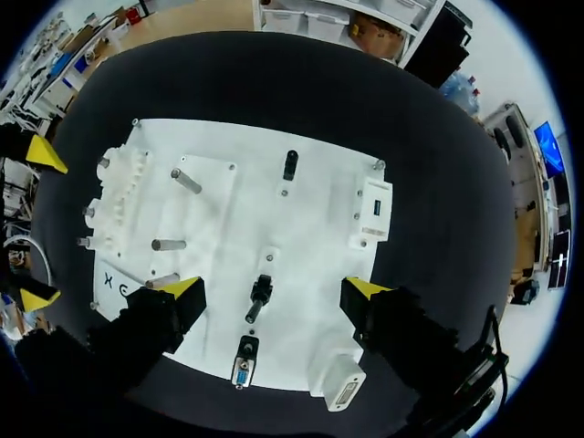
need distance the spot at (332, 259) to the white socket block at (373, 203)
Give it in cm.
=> 5.5
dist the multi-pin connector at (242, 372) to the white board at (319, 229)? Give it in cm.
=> 12.5
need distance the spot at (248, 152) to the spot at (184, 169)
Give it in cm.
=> 6.1
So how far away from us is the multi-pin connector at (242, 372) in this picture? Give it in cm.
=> 9.7
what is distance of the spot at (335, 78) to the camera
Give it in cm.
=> 18.9
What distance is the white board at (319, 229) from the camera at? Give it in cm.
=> 15.3
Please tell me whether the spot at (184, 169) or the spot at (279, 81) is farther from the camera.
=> spot at (279, 81)
